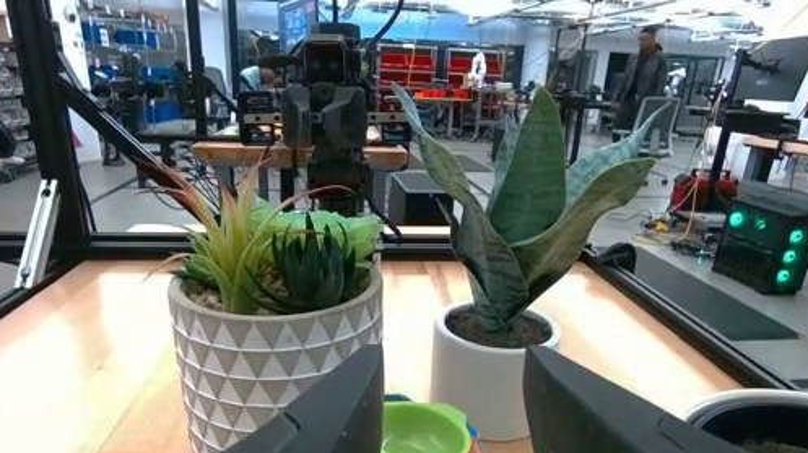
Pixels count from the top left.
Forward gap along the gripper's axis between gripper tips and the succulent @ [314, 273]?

0.173 meters

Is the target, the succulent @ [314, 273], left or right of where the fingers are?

left

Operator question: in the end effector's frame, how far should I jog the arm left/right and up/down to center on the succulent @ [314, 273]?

left: 0.058 meters, then down: 0.035 meters

